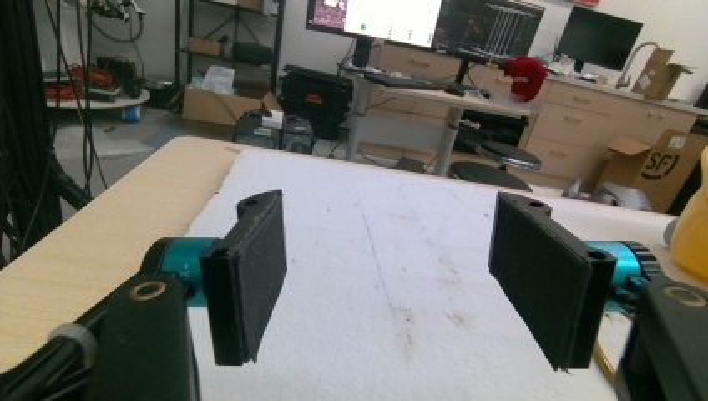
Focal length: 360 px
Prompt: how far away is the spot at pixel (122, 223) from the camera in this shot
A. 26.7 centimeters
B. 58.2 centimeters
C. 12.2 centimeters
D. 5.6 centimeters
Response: A

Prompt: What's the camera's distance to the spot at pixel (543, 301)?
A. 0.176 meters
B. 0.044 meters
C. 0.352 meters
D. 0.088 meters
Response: D

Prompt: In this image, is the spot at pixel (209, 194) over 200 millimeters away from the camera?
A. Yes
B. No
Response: A

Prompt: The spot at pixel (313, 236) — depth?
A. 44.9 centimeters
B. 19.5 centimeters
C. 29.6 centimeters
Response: C

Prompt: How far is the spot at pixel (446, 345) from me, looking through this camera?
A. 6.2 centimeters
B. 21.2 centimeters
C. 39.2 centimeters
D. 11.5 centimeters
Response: B

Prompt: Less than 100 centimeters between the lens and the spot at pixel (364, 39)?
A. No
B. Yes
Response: A

